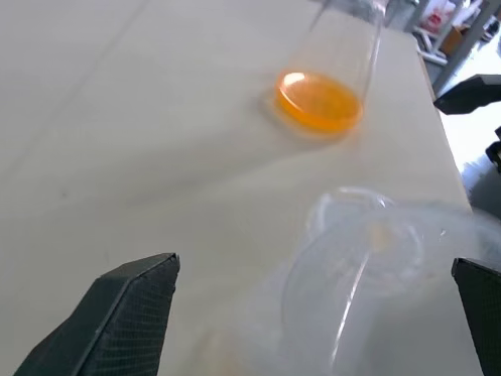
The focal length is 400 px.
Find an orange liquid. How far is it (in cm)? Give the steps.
Location: (321, 103)
Edges: (276, 88), (359, 115)
Size in the image = sqrt((359 - 276)^2 + (115 - 88)^2) = 87 px
True size ≈ 8.9 cm
Distance from the camera = focal length * true size / size in the image = 400 * 8.9 / 87 = 40.9 cm
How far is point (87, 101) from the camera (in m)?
0.323
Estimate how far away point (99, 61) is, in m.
0.358
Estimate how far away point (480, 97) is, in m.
0.257
